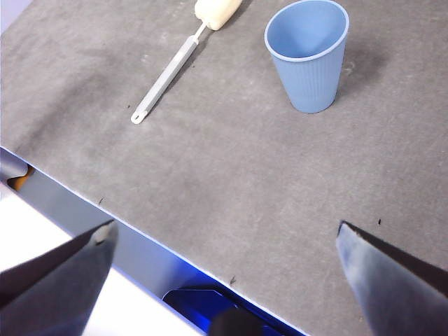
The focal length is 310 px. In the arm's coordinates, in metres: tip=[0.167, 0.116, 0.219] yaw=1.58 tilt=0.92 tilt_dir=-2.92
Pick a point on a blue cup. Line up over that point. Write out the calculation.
Blue cup: pixel (305, 35)
Spot straight below the gripper: (284, 297)
Offset right in the image: about 0.054 m
Offset up in the image: about 0.265 m
Image right, in the arm's axes = (cos(yaw), sin(yaw)) = (cos(1.58), sin(1.58)) = (-0.009, 1.000)
Image up, in the arm's axes = (-sin(yaw), cos(yaw)) = (-1.000, -0.009)
Move = offset right * image right + offset up * image up = 0.054 * (-0.009, 1.000) + 0.265 * (-1.000, -0.009) = (-0.265, 0.052) m
Target = tip + move = (0.167, 0.116) + (-0.265, 0.052) = (-0.098, 0.168) m
Length of the move = sqrt((-0.265)^2 + 0.052^2) = 0.270 m
Lined up before the move (within 0.02 m)? 0.270 >= 0.02, so no
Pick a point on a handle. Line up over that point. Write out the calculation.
Handle: pixel (142, 111)
Spot straight below the gripper: (284, 297)
Offset right in the image: about -0.191 m
Offset up in the image: about 0.267 m
Image right, in the arm's axes = (cos(yaw), sin(yaw)) = (cos(1.58), sin(1.58)) = (-0.009, 1.000)
Image up, in the arm's axes = (-sin(yaw), cos(yaw)) = (-1.000, -0.009)
Move = offset right * image right + offset up * image up = -0.191 * (-0.009, 1.000) + 0.267 * (-1.000, -0.009) = (-0.265, -0.193) m
Target = tip + move = (0.167, 0.116) + (-0.265, -0.193) = (-0.098, -0.077) m
Length of the move = sqrt((-0.265)^2 + (-0.193)^2) = 0.328 m
Lined up before the move (within 0.02 m)? 0.328 >= 0.02, so no
